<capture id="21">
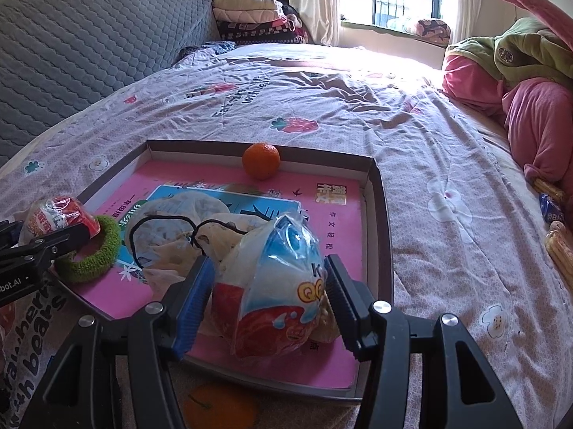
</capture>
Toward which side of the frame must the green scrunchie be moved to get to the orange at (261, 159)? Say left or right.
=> Right.
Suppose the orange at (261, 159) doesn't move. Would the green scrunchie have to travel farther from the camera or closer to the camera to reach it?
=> Farther.
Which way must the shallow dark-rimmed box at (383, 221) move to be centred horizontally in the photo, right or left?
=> Left.
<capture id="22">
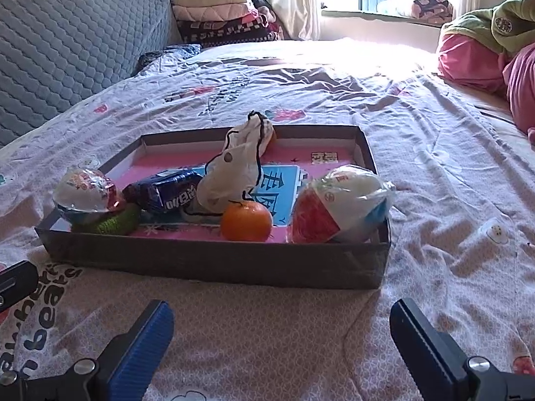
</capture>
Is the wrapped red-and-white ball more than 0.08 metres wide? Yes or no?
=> No.
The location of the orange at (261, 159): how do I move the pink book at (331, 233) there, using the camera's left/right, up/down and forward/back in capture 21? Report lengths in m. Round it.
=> 0.06 metres to the left, then 0.07 metres up, then 0.05 metres forward.
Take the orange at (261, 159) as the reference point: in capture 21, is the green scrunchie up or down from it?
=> Down.
